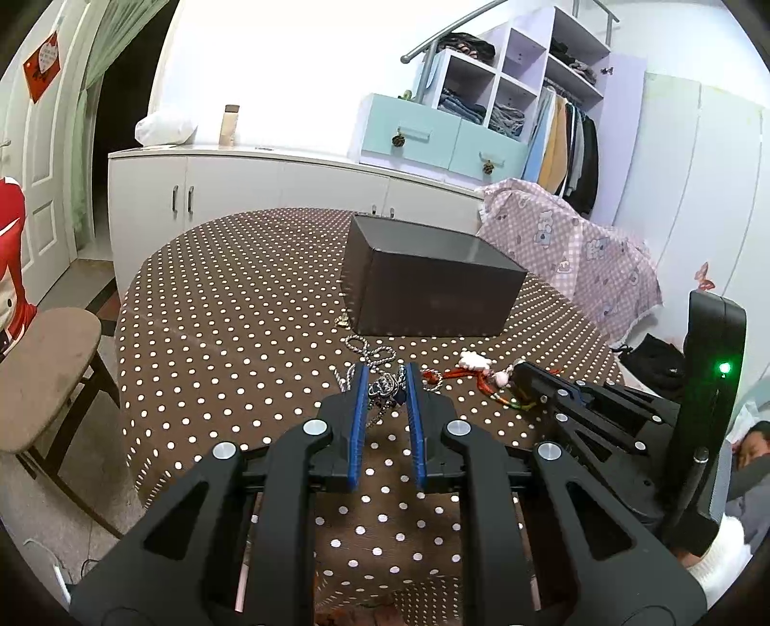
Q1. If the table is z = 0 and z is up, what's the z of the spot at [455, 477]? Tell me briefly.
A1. Measured up from the table, the spot at [455, 477] is at 64 mm.

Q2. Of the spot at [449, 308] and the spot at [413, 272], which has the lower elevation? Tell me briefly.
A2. Of the spot at [449, 308] and the spot at [413, 272], the spot at [449, 308] is lower.

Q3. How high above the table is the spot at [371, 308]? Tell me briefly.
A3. The spot at [371, 308] is 24 mm above the table.

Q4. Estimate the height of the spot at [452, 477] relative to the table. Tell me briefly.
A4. The spot at [452, 477] is 64 mm above the table.

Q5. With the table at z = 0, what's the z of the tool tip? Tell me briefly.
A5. To bring its tips level with the table, the hand must descend 37 mm.

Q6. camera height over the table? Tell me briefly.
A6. The camera is 127 mm above the table.

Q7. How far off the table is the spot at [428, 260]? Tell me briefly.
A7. Relative to the table, the height of the spot at [428, 260] is 64 mm.

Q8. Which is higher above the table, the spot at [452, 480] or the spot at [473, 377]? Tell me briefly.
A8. The one that's higher is the spot at [452, 480].

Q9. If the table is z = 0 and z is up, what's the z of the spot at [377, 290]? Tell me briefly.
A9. Relative to the table, the height of the spot at [377, 290] is 38 mm.

